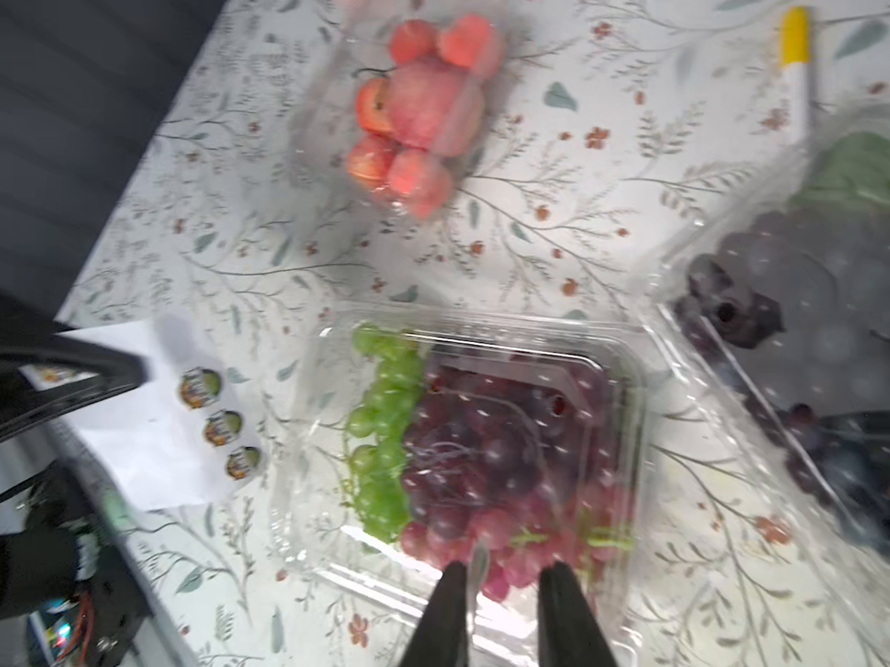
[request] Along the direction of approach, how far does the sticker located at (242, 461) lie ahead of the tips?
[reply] Still 118 mm.
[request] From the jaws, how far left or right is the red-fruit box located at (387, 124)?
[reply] 94 mm to the left to line up with the red-fruit box located at (387, 124).
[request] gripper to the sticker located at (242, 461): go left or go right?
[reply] Easy: left.
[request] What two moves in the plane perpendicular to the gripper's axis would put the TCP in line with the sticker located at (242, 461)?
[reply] In the end effector's frame, pointing the fingers straight at the sticker located at (242, 461) calls for a shift of 135 mm to the left and 76 mm down.
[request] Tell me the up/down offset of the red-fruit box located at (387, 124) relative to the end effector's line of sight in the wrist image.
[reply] The red-fruit box located at (387, 124) is 52 mm up.
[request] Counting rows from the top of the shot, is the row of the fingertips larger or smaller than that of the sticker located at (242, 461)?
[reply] The row number is larger for the fingertips.
